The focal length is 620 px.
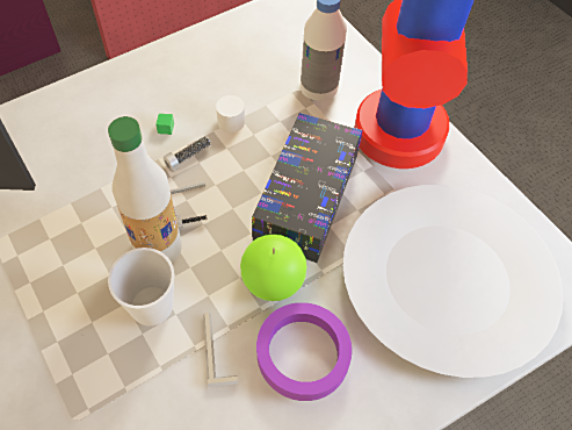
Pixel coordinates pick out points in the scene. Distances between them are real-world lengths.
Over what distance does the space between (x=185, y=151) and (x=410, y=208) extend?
11.77 inches

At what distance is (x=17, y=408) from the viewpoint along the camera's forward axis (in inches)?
25.82

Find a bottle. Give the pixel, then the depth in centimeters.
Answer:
(143, 192), 62.0 centimeters

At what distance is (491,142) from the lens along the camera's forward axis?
1923 millimetres

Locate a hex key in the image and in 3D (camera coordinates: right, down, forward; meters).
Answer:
(211, 357), at (-0.082, 0.156, 0.685)

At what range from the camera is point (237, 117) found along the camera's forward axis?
0.838 meters

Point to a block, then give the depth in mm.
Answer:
(165, 123), 842 mm

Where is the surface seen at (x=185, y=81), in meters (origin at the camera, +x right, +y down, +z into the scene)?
(-0.151, -0.199, 0.912)

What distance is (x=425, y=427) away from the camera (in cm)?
66.8

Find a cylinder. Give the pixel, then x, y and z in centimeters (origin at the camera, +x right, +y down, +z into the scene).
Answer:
(230, 113), at (-7.6, -13.8, 83.5)

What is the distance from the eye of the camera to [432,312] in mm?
729

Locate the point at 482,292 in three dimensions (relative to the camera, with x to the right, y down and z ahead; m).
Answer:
(0.223, 0.088, 0.744)

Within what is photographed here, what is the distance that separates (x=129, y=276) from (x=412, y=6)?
16.72 inches

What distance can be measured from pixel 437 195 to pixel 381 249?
105 mm

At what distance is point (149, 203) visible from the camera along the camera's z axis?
0.631 meters

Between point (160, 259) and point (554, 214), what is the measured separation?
4.651 ft

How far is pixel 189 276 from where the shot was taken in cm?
74.4

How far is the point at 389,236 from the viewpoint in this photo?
0.774 m
